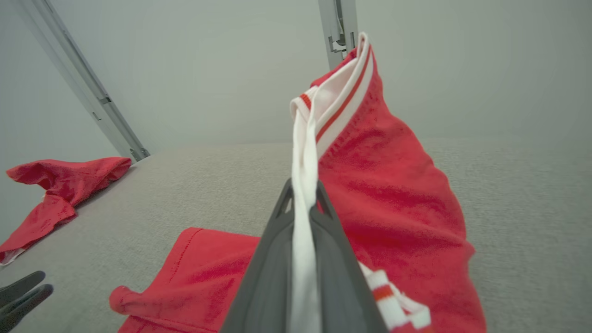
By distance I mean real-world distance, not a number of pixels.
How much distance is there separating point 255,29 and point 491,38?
0.538 metres

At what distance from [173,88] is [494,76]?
92.7 centimetres

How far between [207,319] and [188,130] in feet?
2.789

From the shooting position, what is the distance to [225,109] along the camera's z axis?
30.95 inches

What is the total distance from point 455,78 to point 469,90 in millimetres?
43

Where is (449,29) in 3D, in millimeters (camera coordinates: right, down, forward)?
(322, -283, 467)

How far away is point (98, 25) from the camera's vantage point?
73.3 centimetres

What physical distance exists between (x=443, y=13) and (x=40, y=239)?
2.814 ft

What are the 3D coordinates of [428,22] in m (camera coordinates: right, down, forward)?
(0.280, -0.300, 0.473)

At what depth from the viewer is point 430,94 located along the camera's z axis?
54.8 centimetres

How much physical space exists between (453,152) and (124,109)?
1.171 m

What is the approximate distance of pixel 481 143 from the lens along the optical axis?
0.304 meters

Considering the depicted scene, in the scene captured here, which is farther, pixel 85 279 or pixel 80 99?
pixel 80 99

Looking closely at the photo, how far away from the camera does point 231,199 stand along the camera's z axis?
31.3 cm

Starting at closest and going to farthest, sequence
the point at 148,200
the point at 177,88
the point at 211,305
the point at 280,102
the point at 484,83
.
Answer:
1. the point at 211,305
2. the point at 148,200
3. the point at 484,83
4. the point at 280,102
5. the point at 177,88

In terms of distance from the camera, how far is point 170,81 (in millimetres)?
795

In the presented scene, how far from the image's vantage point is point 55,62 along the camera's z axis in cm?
76.1

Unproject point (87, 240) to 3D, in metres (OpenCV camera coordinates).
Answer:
(-0.306, 0.111, 0.327)

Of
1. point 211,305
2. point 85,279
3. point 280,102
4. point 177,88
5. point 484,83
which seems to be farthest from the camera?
point 177,88

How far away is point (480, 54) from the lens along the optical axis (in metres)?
0.471

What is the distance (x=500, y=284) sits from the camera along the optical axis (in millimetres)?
158

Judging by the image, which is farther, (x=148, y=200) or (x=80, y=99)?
(x=80, y=99)

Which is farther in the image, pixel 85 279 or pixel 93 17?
pixel 93 17
